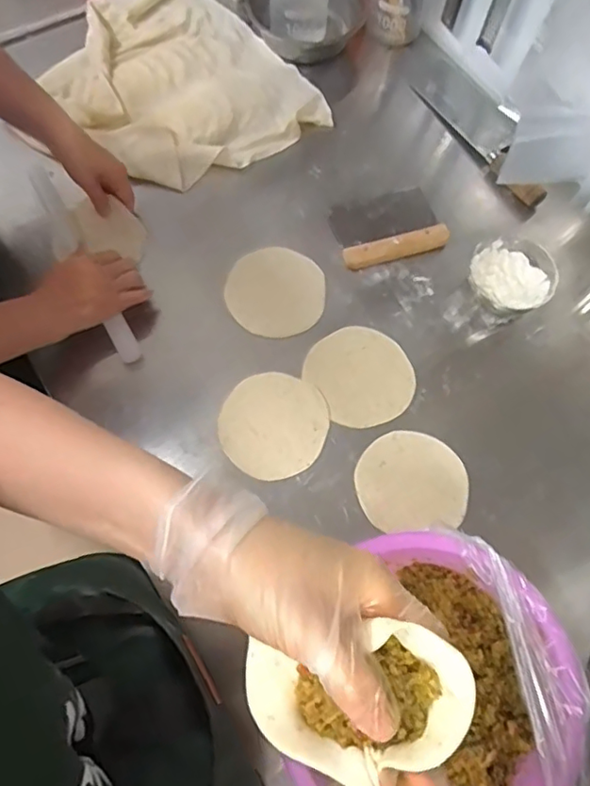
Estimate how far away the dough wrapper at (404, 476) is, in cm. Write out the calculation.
Endpoints: (353, 482), (469, 482)
Actual span: about 13.6 cm
Span in the image = 469 - 353 = 116 px
Focal length: about 580 px
Distance from the camera = focal length * actual span / span in the image = 580 * 13.6 / 116 = 68.0 cm
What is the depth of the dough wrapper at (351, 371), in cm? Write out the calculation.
Endpoints: (301, 377), (415, 377)
Actual span: about 14.4 cm
Span in the image = 415 - 301 = 114 px
Distance from the camera = focal length * actual span / span in the image = 580 * 14.4 / 114 = 73.3 cm
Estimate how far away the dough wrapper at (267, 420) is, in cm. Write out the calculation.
Endpoints: (216, 424), (330, 424)
Actual span: about 13.9 cm
Span in the image = 330 - 216 = 114 px
Distance from the camera = focal length * actual span / span in the image = 580 * 13.9 / 114 = 70.7 cm
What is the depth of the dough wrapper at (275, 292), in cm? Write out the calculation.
Endpoints: (223, 292), (326, 292)
Actual span: about 13.6 cm
Span in the image = 326 - 223 = 103 px
Distance from the camera = focal length * actual span / span in the image = 580 * 13.6 / 103 = 76.6 cm
